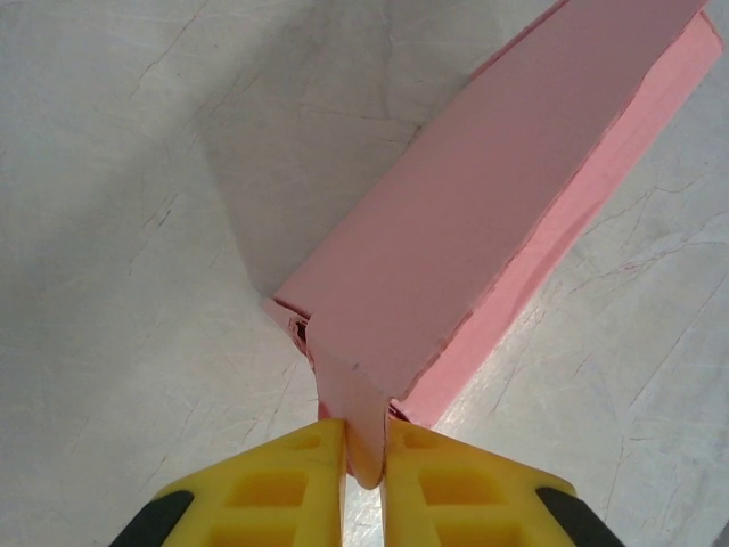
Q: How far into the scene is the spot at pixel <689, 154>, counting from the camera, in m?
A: 0.256
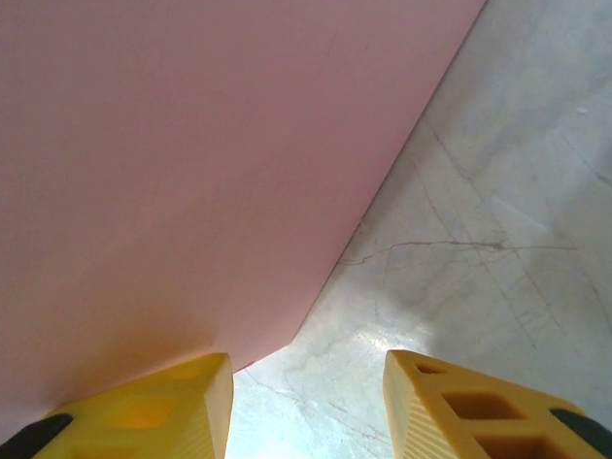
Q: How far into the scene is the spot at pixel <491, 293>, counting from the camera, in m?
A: 0.088
